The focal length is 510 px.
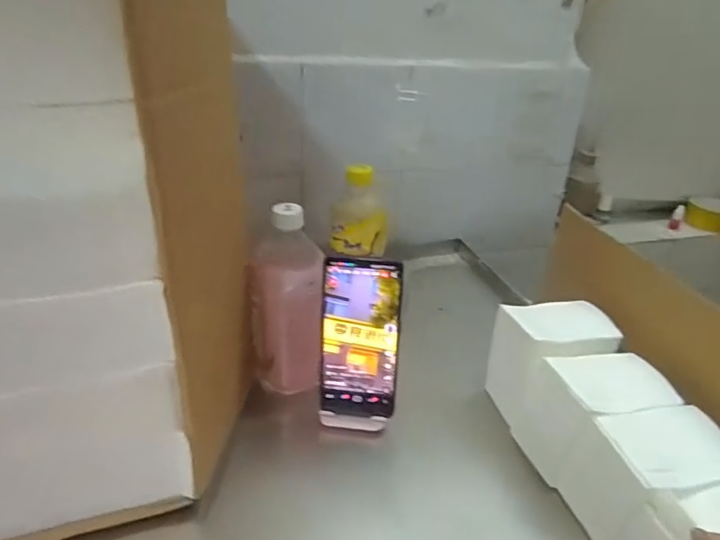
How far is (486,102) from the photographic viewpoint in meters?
0.734

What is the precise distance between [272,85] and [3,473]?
1.628ft

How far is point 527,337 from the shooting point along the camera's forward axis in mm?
479

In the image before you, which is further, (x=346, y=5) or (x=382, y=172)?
(x=382, y=172)

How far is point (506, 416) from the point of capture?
51.7 cm

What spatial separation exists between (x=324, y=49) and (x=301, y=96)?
66mm

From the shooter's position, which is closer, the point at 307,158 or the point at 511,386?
the point at 511,386

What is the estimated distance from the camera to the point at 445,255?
2.729ft

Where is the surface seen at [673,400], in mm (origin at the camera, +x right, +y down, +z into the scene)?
(267, 111, 436)

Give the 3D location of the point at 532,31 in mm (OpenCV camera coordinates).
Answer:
(248, -343, 730)

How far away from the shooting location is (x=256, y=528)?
542 mm

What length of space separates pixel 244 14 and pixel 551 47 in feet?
1.464

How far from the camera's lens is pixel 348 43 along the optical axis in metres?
0.664

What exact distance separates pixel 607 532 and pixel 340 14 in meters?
0.624

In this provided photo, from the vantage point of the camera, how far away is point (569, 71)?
781 mm

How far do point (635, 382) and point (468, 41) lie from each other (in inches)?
19.68

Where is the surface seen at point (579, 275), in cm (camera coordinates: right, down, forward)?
(23.9, 0.6, 55.6)

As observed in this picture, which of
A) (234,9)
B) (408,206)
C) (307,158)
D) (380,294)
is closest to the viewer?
(380,294)

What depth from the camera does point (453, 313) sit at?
716mm

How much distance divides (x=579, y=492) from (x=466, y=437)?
0.383 feet

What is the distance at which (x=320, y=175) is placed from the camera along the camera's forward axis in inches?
29.38

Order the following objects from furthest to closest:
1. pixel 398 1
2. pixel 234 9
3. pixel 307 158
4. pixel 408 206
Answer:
pixel 408 206
pixel 307 158
pixel 398 1
pixel 234 9

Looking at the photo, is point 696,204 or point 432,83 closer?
point 432,83
